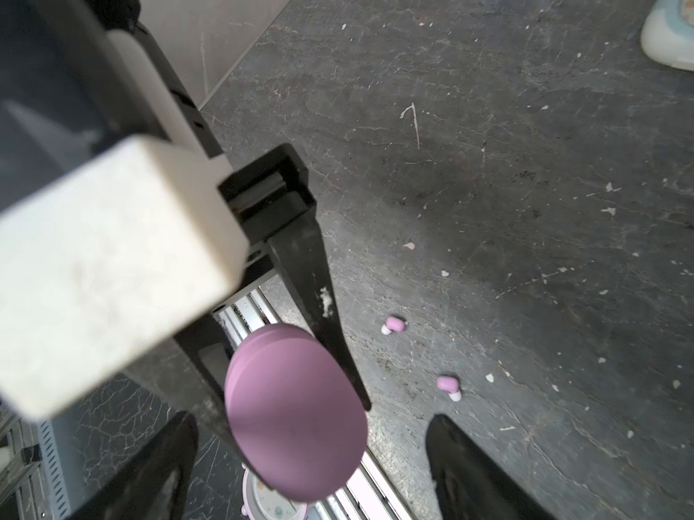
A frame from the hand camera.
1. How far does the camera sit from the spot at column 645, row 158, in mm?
I'd say 340 millimetres.
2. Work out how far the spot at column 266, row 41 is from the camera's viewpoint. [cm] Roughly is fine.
Approximately 55 centimetres.
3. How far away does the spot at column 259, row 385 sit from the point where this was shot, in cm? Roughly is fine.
I'd estimate 9 centimetres.
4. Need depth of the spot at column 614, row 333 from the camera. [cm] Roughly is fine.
Looks like 31 centimetres.
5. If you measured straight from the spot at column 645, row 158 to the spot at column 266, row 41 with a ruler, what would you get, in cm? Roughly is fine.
Around 58 centimetres.
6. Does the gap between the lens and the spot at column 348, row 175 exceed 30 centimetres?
yep
